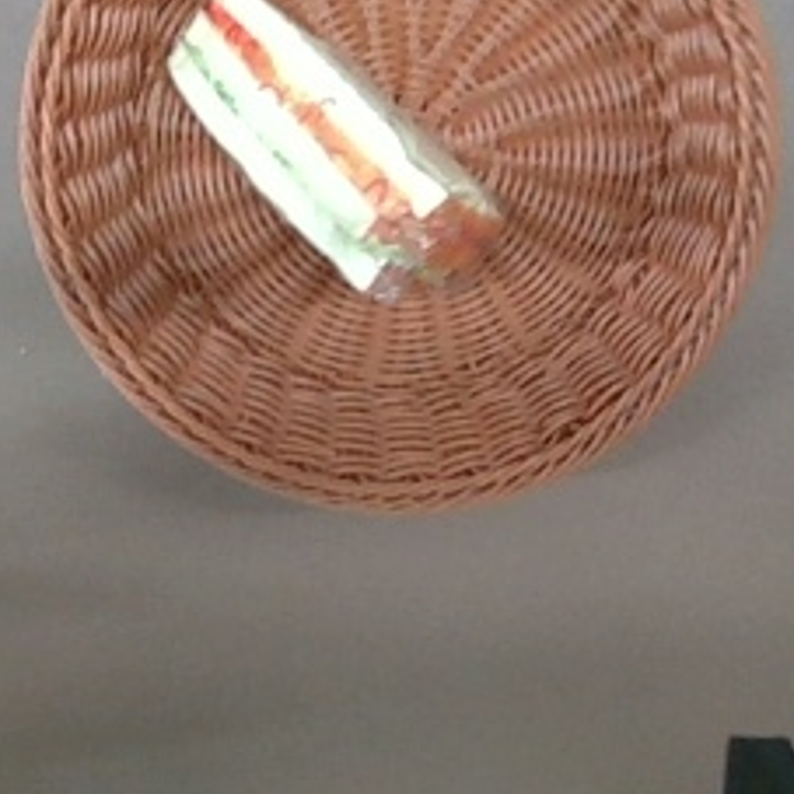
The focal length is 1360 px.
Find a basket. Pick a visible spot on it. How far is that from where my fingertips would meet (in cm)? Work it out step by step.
Where the fingertips would meet: pixel (335, 756), depth ≈ 16.3 cm
Basket: pixel (603, 344), depth ≈ 57.5 cm
Ahead = object depth - fingertip depth = 57.5 - 16.3 = 41.2 cm
Right of the fingertips ≈ 8.3 cm
Down from the fingertips ≈ -4.3 cm
Distance = √(ahead² + right² + down²) = √(41.2² + 8.3² + (-4.3)²) = 42.2 cm
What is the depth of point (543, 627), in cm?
64.4
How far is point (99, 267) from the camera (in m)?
0.546
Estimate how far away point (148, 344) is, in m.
0.558
